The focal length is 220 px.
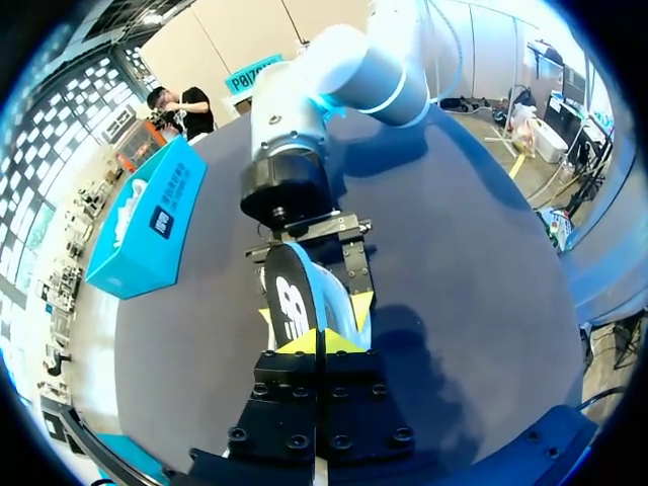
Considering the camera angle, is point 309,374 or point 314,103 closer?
point 309,374

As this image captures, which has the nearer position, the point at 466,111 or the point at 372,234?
the point at 372,234

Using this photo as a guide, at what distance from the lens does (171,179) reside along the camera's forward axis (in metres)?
0.379

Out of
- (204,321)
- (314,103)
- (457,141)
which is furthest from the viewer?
(457,141)

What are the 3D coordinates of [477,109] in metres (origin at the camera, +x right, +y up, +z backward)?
(1.609, 1.433, -1.418)

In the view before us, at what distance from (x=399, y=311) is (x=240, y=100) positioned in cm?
162.6

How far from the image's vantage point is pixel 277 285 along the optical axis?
140 millimetres

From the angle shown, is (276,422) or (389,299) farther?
(389,299)

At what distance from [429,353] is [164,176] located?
1.830 feet

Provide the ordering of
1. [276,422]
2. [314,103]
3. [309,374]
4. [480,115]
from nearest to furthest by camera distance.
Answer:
[276,422] < [309,374] < [314,103] < [480,115]

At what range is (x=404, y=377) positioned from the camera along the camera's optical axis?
183 millimetres

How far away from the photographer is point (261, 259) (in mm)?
216

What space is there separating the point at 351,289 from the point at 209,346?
0.237m

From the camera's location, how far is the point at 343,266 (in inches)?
10.35

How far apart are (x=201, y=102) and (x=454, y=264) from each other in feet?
6.656

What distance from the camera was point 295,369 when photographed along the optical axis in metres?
0.076

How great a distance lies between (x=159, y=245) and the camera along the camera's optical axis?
0.323 metres

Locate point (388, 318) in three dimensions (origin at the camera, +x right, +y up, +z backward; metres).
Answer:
(0.073, -0.078, -0.219)

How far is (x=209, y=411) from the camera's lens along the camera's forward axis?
0.692ft

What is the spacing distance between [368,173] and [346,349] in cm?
29.7

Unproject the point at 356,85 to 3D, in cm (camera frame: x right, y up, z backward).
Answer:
(3.8, 17.8, -18.3)

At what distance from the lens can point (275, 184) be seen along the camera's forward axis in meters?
0.145

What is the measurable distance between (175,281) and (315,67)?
425mm
